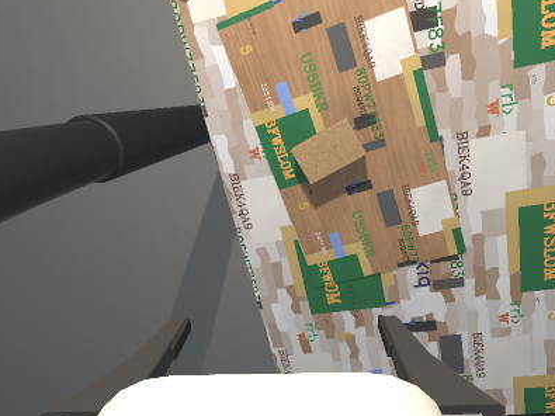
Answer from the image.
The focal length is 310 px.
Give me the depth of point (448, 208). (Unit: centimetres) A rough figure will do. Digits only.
38
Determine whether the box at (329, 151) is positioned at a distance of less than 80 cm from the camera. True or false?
true
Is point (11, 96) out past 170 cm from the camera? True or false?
false
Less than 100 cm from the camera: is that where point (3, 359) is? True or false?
false
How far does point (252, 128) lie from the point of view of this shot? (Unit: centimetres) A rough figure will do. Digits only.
40
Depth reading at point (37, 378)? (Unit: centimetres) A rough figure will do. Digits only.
183
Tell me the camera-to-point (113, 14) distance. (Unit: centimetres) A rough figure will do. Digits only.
109
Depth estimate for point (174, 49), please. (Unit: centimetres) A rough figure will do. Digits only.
109
